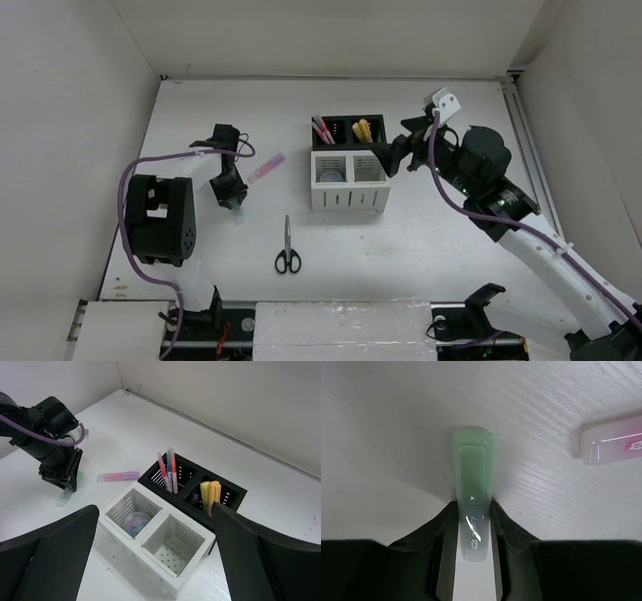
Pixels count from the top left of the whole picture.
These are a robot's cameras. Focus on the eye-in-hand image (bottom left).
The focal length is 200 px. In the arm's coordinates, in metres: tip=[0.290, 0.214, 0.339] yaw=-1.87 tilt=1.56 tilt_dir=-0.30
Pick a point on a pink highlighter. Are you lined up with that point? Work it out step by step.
Pink highlighter: pixel (119, 476)
Spot straight below the gripper: (164, 574)
Gap right in the picture ≈ -0.127 m
Gap up in the picture ≈ 0.289 m
Picture right, in the arm's axes = (cos(yaw), sin(yaw)) = (cos(-1.87), sin(-1.87)) = (-0.295, -0.956)
Picture up, in the arm's axes = (-sin(yaw), cos(yaw)) = (0.956, -0.295)
Move = gap right × picture right + gap up × picture up = -0.127 × (-0.295, -0.956) + 0.289 × (0.956, -0.295) = (0.314, 0.036) m
New position = tip + move = (0.290, 0.214) + (0.314, 0.036) = (0.604, 0.250) m
Length of the move = √(0.314² + 0.036²) = 0.316 m
Lined up (within 0.02 m)? 0.316 ≥ 0.02, so no
